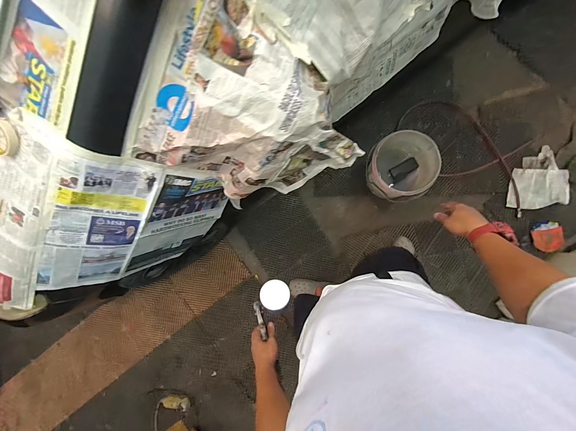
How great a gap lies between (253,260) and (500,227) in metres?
1.214

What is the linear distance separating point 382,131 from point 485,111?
0.564m

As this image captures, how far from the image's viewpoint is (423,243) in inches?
57.82

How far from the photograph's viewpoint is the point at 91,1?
1.410ft

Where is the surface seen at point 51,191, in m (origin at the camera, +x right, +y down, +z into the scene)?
(-0.542, -0.055, 0.602)

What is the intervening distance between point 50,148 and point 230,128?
393 millimetres

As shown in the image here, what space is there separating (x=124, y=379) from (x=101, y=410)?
224 millimetres

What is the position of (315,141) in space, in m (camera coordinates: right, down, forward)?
(0.063, -0.168, 0.603)

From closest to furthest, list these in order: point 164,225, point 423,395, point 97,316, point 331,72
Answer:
point 423,395
point 331,72
point 164,225
point 97,316

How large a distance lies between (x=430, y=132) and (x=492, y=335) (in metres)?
1.526

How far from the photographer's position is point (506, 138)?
1.476 m

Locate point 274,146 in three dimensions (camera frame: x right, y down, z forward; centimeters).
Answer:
(-3.0, -15.0, 57.4)

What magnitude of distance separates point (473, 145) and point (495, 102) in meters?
0.264

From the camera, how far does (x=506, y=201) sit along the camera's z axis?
4.712 ft

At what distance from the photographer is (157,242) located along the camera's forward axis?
0.893 m

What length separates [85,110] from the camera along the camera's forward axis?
51.2 cm

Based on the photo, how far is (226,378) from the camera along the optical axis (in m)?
1.480

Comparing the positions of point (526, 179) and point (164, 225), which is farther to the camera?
point (526, 179)

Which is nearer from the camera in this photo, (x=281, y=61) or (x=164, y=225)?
(x=281, y=61)

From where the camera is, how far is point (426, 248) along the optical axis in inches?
57.59

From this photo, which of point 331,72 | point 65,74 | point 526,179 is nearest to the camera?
point 65,74

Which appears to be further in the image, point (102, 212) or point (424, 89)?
point (424, 89)

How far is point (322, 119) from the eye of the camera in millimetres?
545
